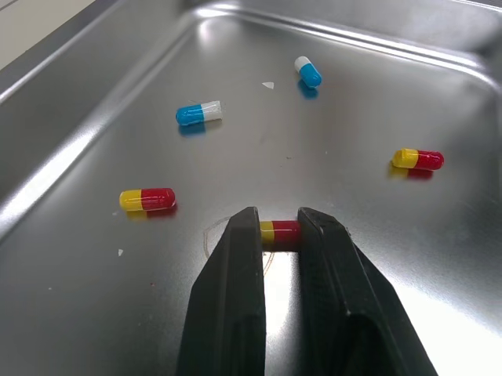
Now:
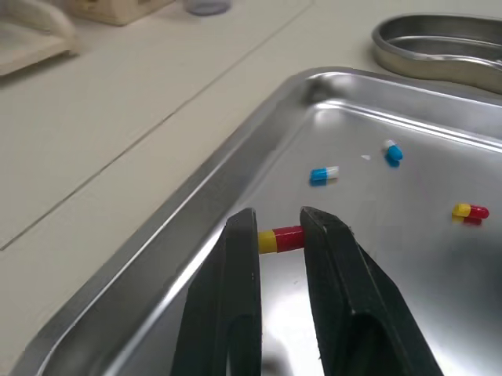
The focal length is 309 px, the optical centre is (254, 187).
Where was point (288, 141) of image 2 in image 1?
[146, 65]
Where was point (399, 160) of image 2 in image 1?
[316, 88]
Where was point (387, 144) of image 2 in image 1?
[299, 63]
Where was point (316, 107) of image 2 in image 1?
[197, 15]
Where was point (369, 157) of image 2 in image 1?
[273, 85]
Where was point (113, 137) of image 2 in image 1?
out of view
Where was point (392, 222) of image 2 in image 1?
[303, 186]
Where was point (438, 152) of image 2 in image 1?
[370, 72]
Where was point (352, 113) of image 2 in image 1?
[250, 21]
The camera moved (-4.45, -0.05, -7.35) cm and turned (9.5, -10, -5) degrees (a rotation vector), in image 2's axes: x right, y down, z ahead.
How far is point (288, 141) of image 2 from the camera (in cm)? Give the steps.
In image 1: (146, 65)
Lens distortion: small
Without the rotation = (146, 65) rotated by (-9.5, 10, 5) degrees = (215, 119)
Shift in x = 215 − 288 = -73 px
Pixels from centre = 215 − 254 = -39 px
Depth = (focal length × move right − pixels from centre × move ahead) / shift = (309 × (-4.45) − (-39) × (-7.35)) / (-73) = (-1375.05 − 286.65) / (-73) = -1661.7 / (-73) = 22.8 cm
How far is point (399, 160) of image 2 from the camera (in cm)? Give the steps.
In image 1: (316, 88)
Lens distortion: small
Without the rotation = (316, 88) rotated by (-9.5, 10, 5) degrees = (378, 147)
Shift in x = 378 − 399 = -21 px
Pixels from centre = 378 − 254 = 124 px
Depth = (focal length × move right − pixels from centre × move ahead) / shift = (309 × (-4.45) − 124 × (-7.35)) / (-21) = (-1375.05 − (-911.4)) / (-21) = -463.65 / (-21) = 22.1 cm
